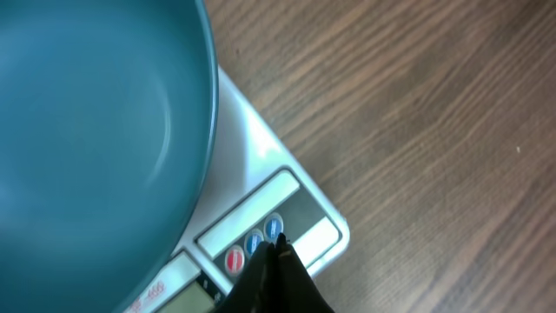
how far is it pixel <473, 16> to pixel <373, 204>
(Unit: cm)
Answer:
The distance is about 14.4 centimetres.
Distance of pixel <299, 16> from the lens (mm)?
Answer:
About 186 millimetres.
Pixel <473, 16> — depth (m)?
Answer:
About 0.187 metres.
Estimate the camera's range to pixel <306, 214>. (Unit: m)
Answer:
0.162 metres from the camera.
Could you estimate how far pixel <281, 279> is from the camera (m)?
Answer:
It's roughly 0.070 metres from the lens.
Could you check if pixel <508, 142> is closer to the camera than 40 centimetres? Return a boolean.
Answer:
True
